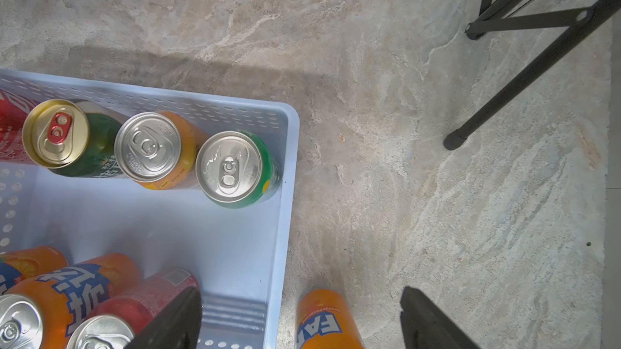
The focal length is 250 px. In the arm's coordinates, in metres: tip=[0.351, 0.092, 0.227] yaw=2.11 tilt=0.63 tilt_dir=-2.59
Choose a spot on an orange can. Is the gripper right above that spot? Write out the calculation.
Orange can: pixel (328, 342)
Where the gripper would land: (303, 232)
Gap right in the picture ≈ 0.022 m
Gap up in the picture ≈ -0.073 m
Picture right, in the arm's axes = (cos(yaw), sin(yaw)) = (cos(2.11), sin(2.11)) = (-0.513, 0.858)
Picture up, in the arm's axes = (-sin(yaw), cos(yaw)) = (-0.858, -0.513)
Move = gap right × picture right + gap up × picture up = 0.022 × (-0.513, 0.858) + (-0.073) × (-0.858, -0.513) = (0.051, 0.056) m
Goal = tip + move = (0.351, 0.092) + (0.051, 0.056) = (0.402, 0.148) m
Distance to move = √(0.051² + 0.056²) = 0.076 m
Lined up (within 0.02 m)? 0.076 ≥ 0.02, so no
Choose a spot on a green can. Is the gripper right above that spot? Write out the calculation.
Green can: pixel (239, 176)
Where the gripper would land: (303, 232)
Gap right in the picture ≈ -0.052 m
Gap up in the picture ≈ 0.053 m
Picture right, in the arm's axes = (cos(yaw), sin(yaw)) = (cos(2.11), sin(2.11)) = (-0.513, 0.858)
Picture up, in the arm's axes = (-sin(yaw), cos(yaw)) = (-0.858, -0.513)
Move = gap right × picture right + gap up × picture up = -0.052 × (-0.513, 0.858) + 0.053 × (-0.858, -0.513) = (-0.019, -0.072) m
Goal = tip + move = (0.351, 0.092) + (-0.019, -0.072) = (0.332, 0.020) m
Distance to move = √((-0.019)² + (-0.072)²) = 0.074 m
Lined up (within 0.02 m)? 0.074 ≥ 0.02, so no
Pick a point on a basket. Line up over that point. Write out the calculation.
Basket: pixel (92, 217)
Where the gripper would land: (303, 232)
Gap right in the picture ≈ -0.264 m
Gap up in the picture ≈ 0.016 m
Picture right, in the arm's axes = (cos(yaw), sin(yaw)) = (cos(2.11), sin(2.11)) = (-0.513, 0.858)
Picture up, in the arm's axes = (-sin(yaw), cos(yaw)) = (-0.858, -0.513)
Move = gap right × picture right + gap up × picture up = -0.264 × (-0.513, 0.858) + 0.016 × (-0.858, -0.513) = (0.122, -0.235) m
Goal = tip + move = (0.351, 0.092) + (0.122, -0.235) = (0.473, -0.143) m
Distance to move = √(0.122² + (-0.235)²) = 0.265 m
Already lined up (within 0.02 m)? 0.265 ≥ 0.02, so no
